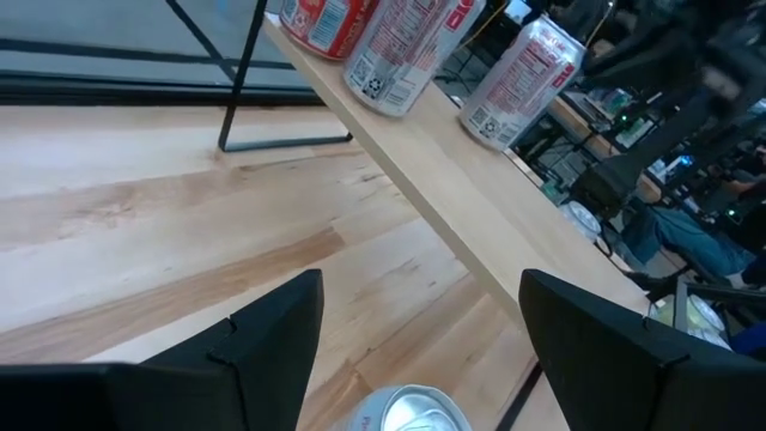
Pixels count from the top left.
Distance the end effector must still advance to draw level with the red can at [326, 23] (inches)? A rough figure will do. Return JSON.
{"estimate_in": 9}
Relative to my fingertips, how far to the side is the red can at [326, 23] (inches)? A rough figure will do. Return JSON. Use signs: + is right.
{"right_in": -2}
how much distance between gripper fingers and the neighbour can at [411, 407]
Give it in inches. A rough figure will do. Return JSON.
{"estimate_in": 4}
